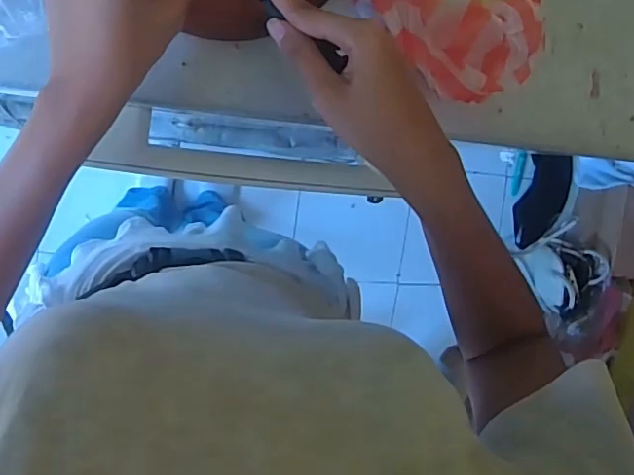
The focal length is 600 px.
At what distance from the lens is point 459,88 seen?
1.368ft

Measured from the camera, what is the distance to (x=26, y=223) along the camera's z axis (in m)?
0.337

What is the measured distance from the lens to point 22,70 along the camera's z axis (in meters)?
0.358

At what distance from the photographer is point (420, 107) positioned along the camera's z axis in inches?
13.58

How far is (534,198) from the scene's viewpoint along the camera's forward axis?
1.576 meters

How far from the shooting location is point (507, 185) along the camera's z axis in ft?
5.197

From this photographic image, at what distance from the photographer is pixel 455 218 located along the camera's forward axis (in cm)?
37.6

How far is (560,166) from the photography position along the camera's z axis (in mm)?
1570
